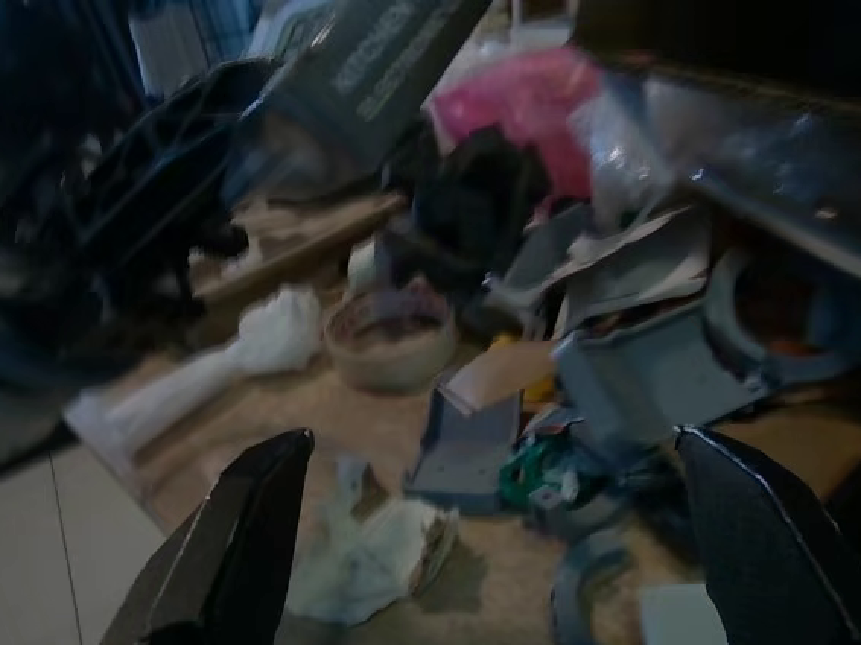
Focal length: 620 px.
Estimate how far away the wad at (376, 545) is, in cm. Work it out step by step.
Physical span ≈ 5.4 cm
Edge pixels: (342, 623), (398, 496)
Span in the image = √((398 − 342)² + (623 − 496)²) = 139 px
Depth = focal length × physical span ÷ span in the image = 620 × 5.4 ÷ 139 = 24.1 cm
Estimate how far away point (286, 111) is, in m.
0.123
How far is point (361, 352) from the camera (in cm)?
37.9
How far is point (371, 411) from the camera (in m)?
0.325
